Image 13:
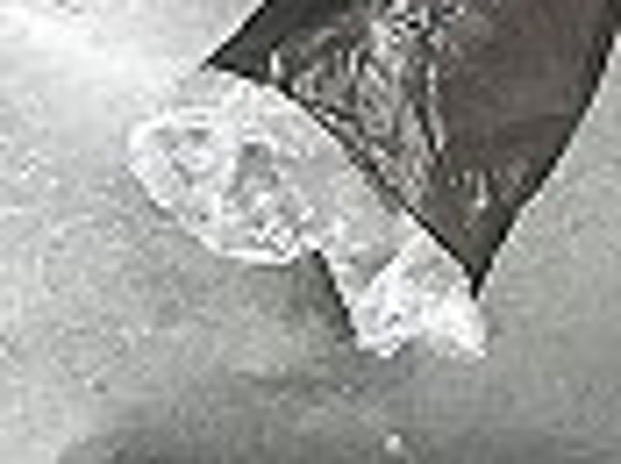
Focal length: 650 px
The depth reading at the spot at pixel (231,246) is 0.49 m.
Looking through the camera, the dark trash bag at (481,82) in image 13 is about 0.49 m away.
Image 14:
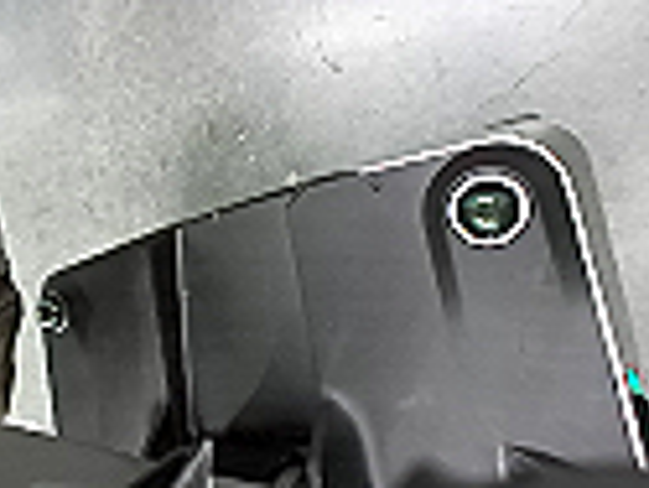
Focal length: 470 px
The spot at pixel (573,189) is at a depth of 0.34 m.
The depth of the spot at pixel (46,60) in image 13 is 0.60 m.
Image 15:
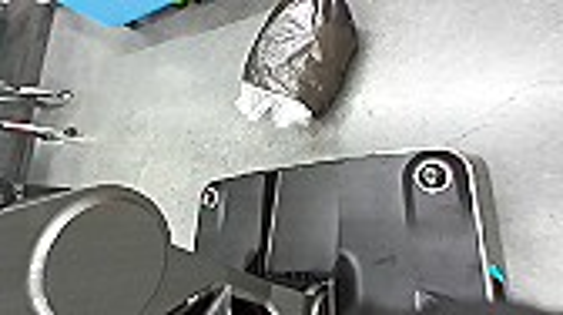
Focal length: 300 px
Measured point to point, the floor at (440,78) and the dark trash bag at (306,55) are 0.36 m apart.
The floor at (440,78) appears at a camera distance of 0.79 m.
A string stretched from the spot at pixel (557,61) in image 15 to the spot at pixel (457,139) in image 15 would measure 0.25 m.
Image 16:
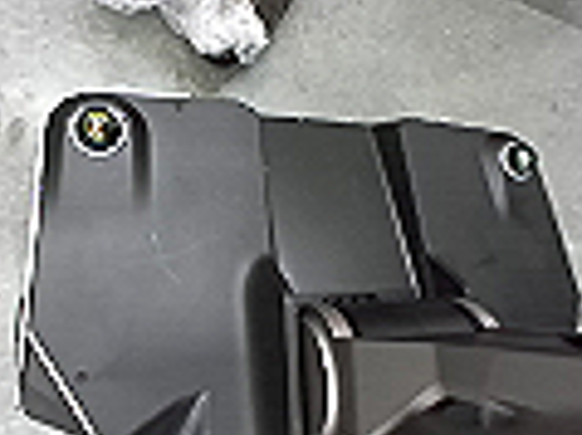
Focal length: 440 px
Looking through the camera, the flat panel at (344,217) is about 0.55 m away.
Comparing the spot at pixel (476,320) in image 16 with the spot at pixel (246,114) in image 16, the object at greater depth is the spot at pixel (246,114) in image 16.
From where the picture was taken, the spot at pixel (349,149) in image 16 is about 0.61 m away.
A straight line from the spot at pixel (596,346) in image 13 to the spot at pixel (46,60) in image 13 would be 0.68 m long.
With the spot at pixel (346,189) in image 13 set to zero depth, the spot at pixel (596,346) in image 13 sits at 0.26 m.
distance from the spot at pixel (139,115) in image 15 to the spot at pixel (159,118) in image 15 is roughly 0.20 m
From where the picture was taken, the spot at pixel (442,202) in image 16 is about 0.57 m away.
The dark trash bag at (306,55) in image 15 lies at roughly 0.82 m from the camera.
